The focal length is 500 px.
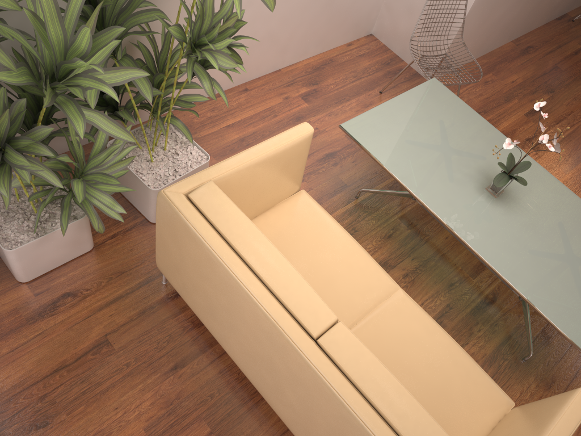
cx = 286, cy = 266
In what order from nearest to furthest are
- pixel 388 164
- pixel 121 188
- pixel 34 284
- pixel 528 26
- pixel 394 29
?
pixel 121 188 → pixel 34 284 → pixel 388 164 → pixel 394 29 → pixel 528 26

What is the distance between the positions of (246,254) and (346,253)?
767mm

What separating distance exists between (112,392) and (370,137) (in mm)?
1943

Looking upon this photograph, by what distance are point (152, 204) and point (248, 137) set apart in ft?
3.27

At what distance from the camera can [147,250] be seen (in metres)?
2.82

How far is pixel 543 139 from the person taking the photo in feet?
8.15

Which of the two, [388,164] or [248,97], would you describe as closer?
[388,164]

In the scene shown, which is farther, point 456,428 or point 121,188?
point 121,188

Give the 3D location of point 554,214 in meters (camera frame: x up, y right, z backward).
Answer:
(0.30, 1.54, -2.88)

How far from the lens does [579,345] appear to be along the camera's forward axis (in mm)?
2421

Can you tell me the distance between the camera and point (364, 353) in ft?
6.02

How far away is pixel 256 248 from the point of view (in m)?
1.98

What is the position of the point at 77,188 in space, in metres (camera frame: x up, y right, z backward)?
(0.34, -0.91, -2.18)

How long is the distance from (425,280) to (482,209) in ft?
1.93

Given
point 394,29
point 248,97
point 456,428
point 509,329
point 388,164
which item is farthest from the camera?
point 394,29

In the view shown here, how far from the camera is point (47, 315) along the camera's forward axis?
2502mm

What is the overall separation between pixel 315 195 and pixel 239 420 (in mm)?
1561

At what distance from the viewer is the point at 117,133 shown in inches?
72.0

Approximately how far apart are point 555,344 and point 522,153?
3.94 ft

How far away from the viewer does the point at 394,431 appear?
1.75 m

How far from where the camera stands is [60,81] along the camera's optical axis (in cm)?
171

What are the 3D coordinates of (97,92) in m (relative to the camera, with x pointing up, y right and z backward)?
(0.70, -0.76, -2.02)

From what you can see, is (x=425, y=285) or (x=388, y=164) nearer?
(x=388, y=164)
